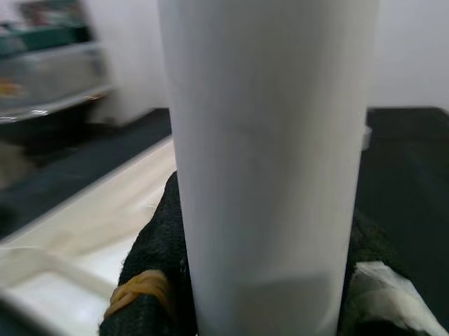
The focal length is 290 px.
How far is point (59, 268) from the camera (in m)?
0.280
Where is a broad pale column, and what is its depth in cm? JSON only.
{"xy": [269, 73], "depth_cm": 4.9}
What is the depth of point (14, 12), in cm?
92.7
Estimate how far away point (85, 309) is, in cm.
23.3
